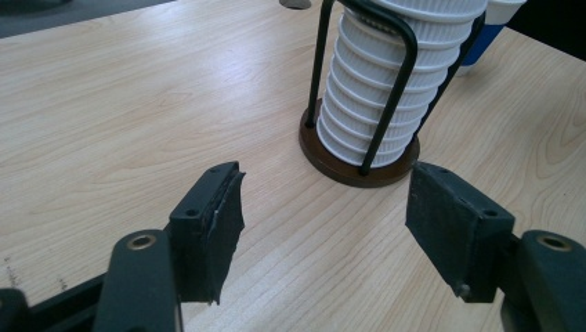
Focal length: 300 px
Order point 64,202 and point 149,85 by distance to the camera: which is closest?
Point 64,202 is in front.
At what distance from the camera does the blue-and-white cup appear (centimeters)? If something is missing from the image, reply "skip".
Around 31.5 cm.
